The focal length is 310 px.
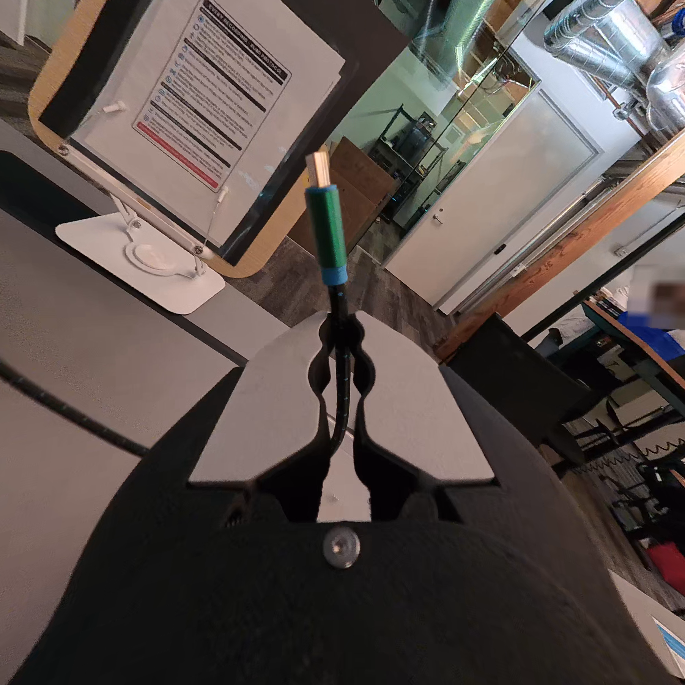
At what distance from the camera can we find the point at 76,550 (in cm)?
27.3

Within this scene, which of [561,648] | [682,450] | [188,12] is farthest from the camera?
[682,450]

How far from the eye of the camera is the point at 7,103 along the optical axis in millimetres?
1681

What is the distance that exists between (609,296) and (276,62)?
247.1cm

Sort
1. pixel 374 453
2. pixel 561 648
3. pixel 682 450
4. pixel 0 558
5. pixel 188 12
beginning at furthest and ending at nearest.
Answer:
pixel 682 450
pixel 188 12
pixel 0 558
pixel 374 453
pixel 561 648

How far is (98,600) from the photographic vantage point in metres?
0.049

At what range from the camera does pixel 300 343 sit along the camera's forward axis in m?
0.106

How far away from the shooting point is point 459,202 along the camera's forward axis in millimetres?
3585

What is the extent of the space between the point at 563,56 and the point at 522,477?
3817 millimetres

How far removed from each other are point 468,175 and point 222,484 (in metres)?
4.149

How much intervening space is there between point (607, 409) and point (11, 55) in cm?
639.9

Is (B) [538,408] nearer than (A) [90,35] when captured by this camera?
No

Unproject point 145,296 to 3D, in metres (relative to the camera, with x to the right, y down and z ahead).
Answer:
(-0.313, -0.073, 0.490)

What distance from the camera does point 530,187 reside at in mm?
3406

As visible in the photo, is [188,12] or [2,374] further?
[188,12]

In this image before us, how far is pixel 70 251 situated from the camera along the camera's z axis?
458mm

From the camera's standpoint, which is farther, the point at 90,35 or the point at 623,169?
the point at 623,169

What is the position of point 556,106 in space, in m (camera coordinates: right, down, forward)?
(2.137, -2.357, 2.953)

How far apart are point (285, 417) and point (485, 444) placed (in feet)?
0.160

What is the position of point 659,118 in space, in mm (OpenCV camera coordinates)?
(2386, -1685, 2221)

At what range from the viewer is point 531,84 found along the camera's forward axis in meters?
3.026

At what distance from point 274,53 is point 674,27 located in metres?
3.715

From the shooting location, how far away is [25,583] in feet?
0.807
